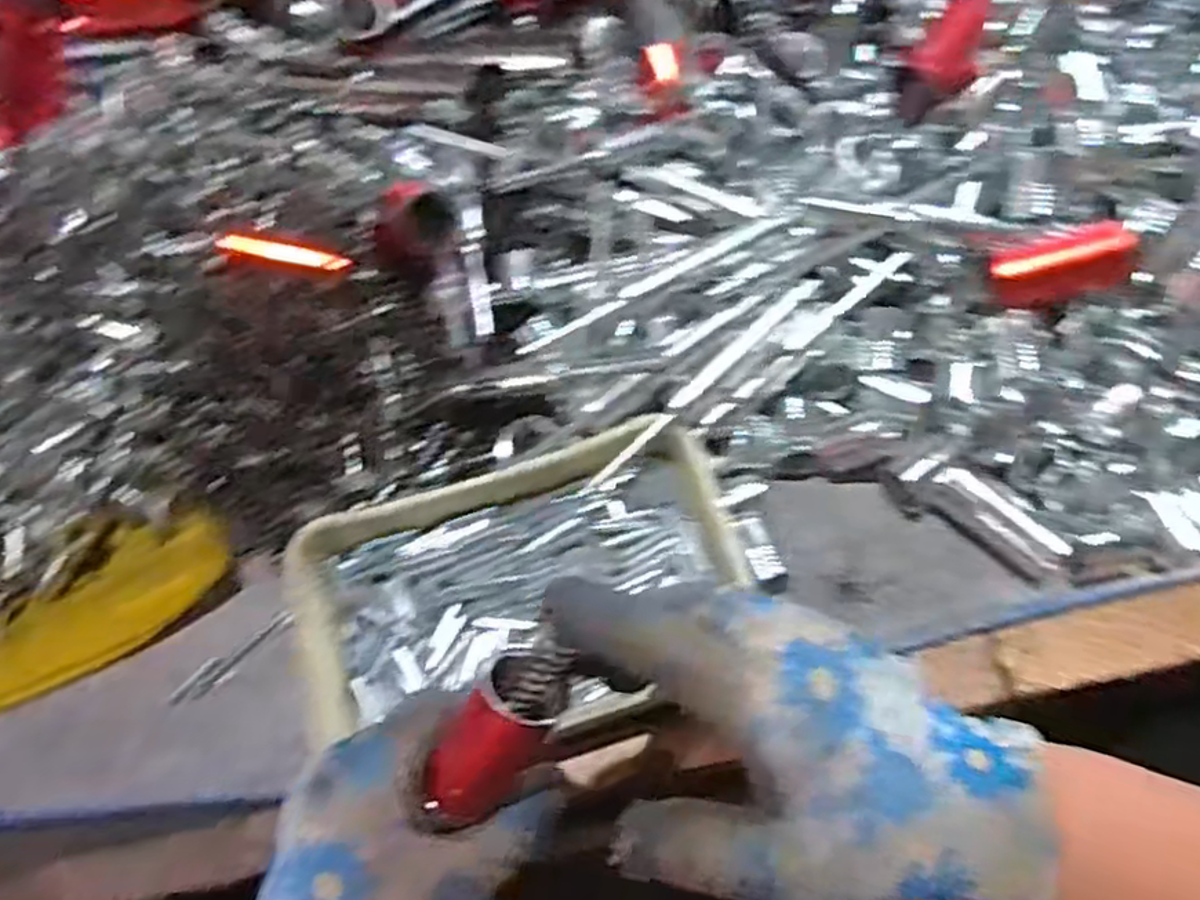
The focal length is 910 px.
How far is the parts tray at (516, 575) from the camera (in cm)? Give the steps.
Opposite edges: (300, 689), (746, 547)
Actual size ≈ 22.6 cm
Apparent size = √((746 − 300)² + (689 − 547)²) = 468 px
Distance = focal length × actual size ÷ apparent size = 910 × 22.6 ÷ 468 = 43.9 cm
